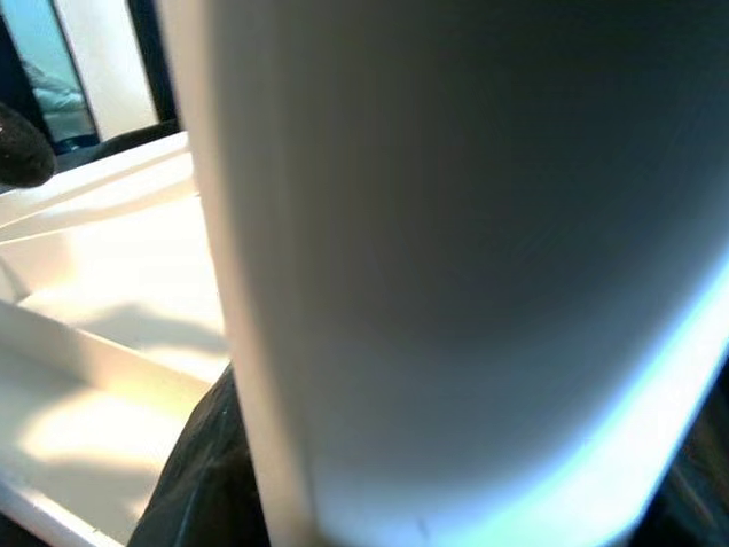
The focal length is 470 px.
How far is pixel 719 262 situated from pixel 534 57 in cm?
4.1

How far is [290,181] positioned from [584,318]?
4.2 centimetres

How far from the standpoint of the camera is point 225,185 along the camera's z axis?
73 mm

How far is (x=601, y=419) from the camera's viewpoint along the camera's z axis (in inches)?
2.54

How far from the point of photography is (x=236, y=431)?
6.6 centimetres

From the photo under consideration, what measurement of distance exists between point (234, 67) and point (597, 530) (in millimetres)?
80

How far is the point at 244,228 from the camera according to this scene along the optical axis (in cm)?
6.9

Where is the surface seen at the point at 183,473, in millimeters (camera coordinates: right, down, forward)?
(-24, 27, 62)

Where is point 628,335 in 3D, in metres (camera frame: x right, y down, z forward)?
(0.035, 0.008, 0.062)

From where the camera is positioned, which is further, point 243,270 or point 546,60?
point 243,270

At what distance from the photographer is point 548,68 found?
4.9 cm

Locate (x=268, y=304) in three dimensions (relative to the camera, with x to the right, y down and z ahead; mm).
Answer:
(-14, 4, 68)

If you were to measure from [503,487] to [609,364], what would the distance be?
0.022m

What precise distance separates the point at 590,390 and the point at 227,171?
0.203 feet

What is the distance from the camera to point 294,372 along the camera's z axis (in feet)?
0.218

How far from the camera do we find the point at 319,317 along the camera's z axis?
0.062 meters

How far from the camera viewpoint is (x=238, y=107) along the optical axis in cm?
6.3

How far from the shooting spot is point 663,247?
0.058m

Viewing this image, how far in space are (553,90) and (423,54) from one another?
0.048 feet
